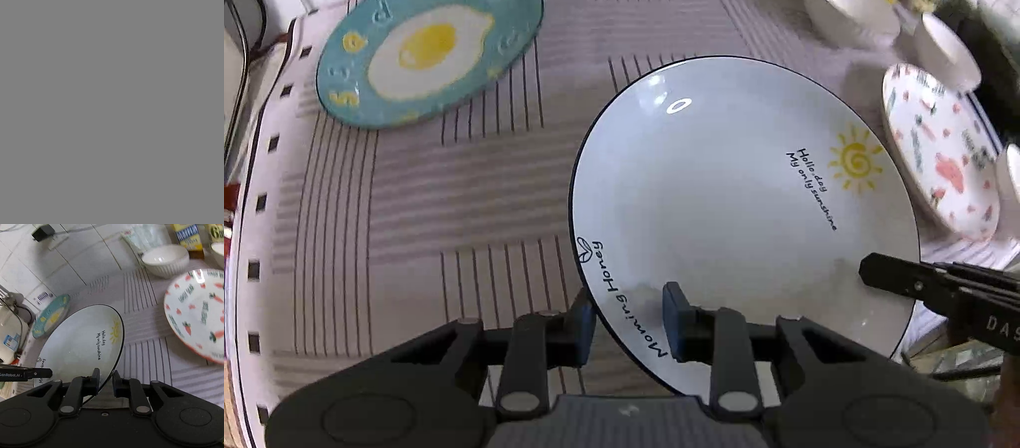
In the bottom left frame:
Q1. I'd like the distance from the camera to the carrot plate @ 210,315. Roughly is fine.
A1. About 17 centimeters.

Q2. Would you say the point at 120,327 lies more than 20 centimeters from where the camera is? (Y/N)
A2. N.

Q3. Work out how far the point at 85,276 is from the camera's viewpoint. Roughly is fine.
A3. About 43 centimeters.

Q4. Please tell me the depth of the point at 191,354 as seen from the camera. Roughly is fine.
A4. About 16 centimeters.

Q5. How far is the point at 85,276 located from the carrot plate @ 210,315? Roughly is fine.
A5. About 41 centimeters.

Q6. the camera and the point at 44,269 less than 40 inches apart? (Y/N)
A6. Y.

